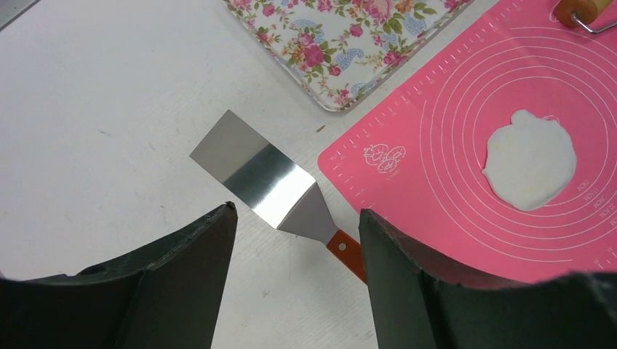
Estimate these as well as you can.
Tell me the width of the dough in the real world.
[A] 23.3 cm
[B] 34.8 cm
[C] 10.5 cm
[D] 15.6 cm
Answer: C
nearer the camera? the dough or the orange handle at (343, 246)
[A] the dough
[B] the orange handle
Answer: B
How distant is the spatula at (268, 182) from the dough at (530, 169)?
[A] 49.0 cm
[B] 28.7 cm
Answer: B
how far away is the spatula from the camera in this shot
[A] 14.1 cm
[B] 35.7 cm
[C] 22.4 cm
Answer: B
